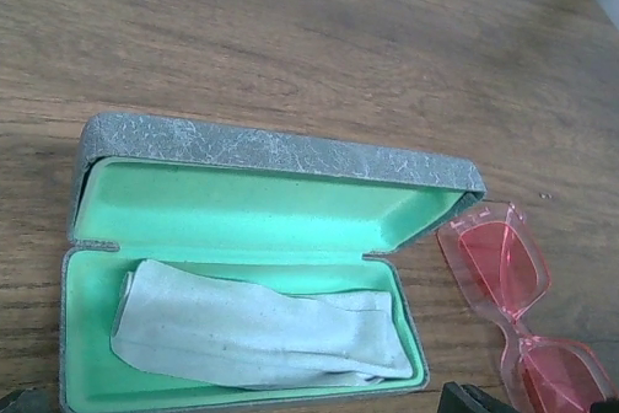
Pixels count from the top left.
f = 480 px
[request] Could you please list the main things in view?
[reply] Open glasses case, pale cloth, pink sunglasses, wooden surface
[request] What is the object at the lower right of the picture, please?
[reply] Pink sunglasses
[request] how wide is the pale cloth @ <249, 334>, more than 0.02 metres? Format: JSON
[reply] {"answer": true}
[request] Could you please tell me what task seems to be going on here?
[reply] It looks as if a pair of glasses may be about to go into its case, or has just been taken out.
